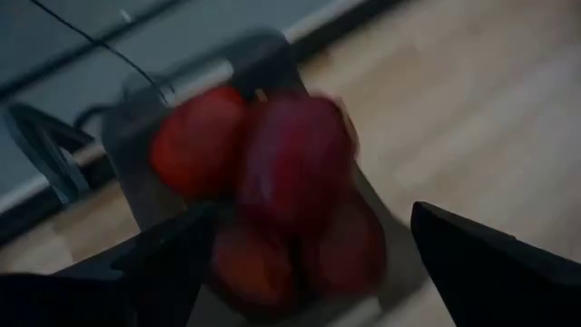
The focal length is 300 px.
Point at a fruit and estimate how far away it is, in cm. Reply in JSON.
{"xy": [194, 151], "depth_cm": 19.1}
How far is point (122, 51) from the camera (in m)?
1.243
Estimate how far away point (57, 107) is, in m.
1.182
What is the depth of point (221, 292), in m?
0.181
